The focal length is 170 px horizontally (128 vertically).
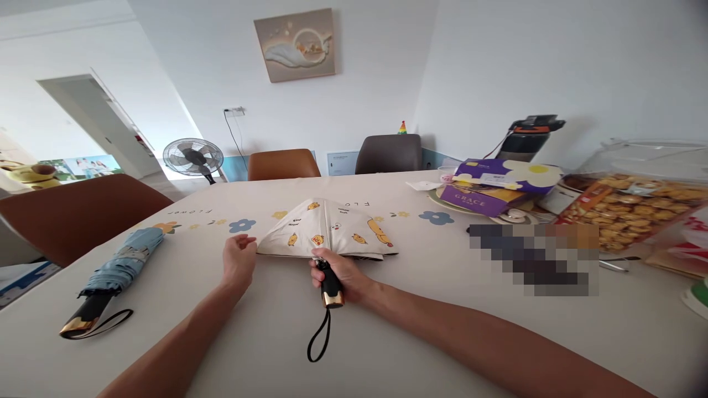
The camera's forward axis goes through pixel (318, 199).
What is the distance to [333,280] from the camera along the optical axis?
265 mm

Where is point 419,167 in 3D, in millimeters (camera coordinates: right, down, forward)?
(737, -306, 1249)

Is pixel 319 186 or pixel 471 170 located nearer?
pixel 471 170

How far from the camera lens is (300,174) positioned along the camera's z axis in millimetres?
1060

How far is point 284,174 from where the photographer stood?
105.8 cm

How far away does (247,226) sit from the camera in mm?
505

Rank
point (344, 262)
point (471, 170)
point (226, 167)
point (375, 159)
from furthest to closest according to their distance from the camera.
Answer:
point (226, 167) > point (375, 159) > point (471, 170) > point (344, 262)

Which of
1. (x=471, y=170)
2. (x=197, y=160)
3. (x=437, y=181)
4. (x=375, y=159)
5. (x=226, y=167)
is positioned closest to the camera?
(x=471, y=170)

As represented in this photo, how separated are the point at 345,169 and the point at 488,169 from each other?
4.875 feet

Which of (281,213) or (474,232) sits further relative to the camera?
(281,213)

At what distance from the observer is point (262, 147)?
5.586ft

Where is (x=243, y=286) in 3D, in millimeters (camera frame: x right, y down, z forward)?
(-121, 186, 278)

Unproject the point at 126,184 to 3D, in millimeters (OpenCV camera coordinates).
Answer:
(-865, -92, 772)

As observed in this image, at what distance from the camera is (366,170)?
4.375 ft

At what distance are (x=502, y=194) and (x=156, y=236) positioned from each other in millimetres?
890

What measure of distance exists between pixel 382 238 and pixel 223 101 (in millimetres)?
1837

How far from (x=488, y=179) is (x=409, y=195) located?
0.20 metres

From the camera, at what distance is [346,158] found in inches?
68.43

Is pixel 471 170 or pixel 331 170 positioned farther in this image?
pixel 331 170

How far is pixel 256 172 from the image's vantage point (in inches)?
41.22

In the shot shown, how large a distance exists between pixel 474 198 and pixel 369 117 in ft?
4.22

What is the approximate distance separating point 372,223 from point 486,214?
282 millimetres

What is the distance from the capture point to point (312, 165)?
1.06 meters
